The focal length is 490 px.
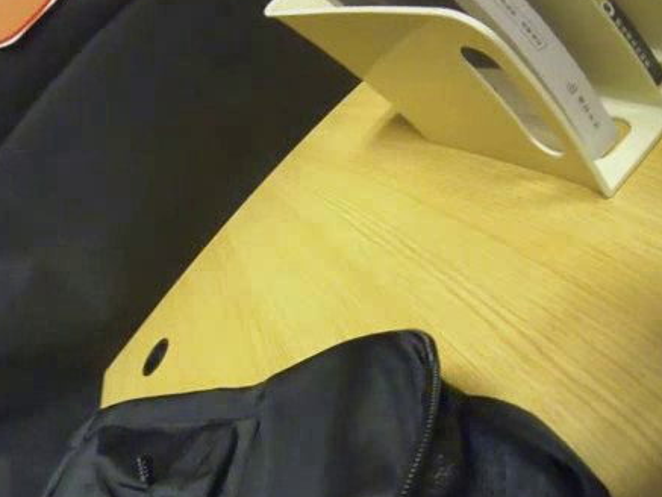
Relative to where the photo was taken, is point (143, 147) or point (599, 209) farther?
point (143, 147)

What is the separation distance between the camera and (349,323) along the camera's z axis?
0.343 metres

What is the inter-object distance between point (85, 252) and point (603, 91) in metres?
0.635

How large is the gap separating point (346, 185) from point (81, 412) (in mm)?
622

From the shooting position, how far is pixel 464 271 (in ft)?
0.991

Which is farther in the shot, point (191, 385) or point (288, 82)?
point (288, 82)

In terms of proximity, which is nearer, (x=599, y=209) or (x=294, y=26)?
(x=599, y=209)

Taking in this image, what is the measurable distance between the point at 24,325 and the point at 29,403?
0.593 ft

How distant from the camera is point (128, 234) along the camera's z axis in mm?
632

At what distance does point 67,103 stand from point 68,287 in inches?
11.79

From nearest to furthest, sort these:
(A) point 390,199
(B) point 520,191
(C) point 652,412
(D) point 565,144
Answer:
(C) point 652,412 < (D) point 565,144 < (B) point 520,191 < (A) point 390,199

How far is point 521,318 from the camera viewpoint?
24.8 cm

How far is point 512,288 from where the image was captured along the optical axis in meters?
0.267

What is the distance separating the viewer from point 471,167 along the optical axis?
37.3cm

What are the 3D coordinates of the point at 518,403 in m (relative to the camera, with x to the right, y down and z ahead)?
(0.093, 0.078, 0.211)

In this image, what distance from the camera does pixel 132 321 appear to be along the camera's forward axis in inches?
26.98

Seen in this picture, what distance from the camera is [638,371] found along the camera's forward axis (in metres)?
0.182

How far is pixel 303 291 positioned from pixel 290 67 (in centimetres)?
39.4

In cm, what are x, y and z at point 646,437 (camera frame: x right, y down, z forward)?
(13.7, 7.5, 15.8)

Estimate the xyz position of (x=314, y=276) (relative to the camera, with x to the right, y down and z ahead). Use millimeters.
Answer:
(-14, 27, 420)

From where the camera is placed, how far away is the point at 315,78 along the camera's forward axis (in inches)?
25.71

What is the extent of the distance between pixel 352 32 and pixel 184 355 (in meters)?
0.406

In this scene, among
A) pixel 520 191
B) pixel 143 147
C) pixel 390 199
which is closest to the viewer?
pixel 520 191
